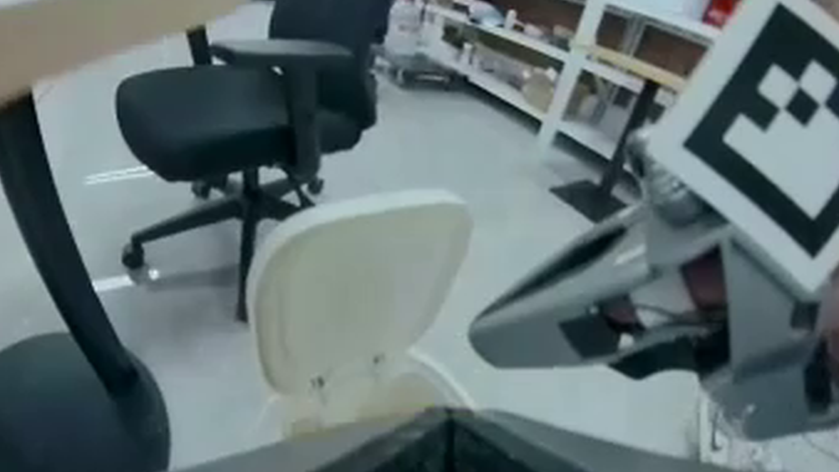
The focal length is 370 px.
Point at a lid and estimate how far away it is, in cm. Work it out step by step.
Pixel: (348, 284)
Edges: (253, 320), (469, 237)
Apparent span = √((469 − 253)² + (320 − 237)²) = 231 px
Real span ≈ 17.4 cm
Depth = focal length × real span / apparent span = 370 × 17.4 / 231 = 27.9 cm
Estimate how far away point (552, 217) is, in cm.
157.5
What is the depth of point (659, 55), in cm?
218.3
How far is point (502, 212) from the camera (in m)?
1.52
